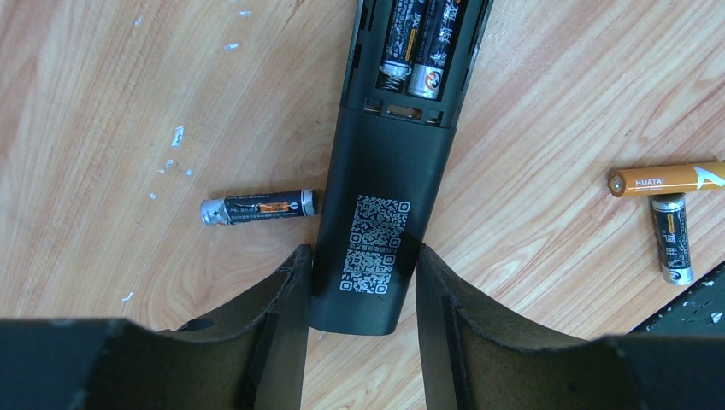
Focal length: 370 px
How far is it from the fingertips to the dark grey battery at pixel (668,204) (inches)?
4.6 inches
